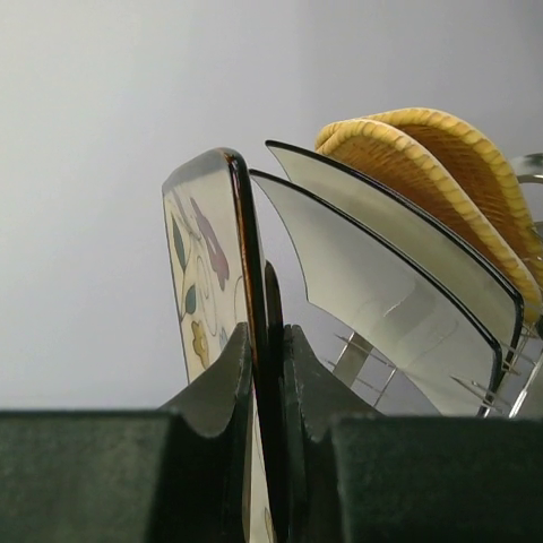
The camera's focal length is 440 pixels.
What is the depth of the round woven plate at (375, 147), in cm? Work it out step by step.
True span ≈ 16.6 cm
Opposite edges: (339, 123), (537, 285)
Span in pixels = sqrt((537 - 339)^2 + (285 - 123)^2) = 256 px
Depth = focal length * true span / span in pixels = 440 * 16.6 / 256 = 28.5 cm
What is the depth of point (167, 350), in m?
0.586
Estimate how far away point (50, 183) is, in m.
0.536
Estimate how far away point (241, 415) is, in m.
0.085
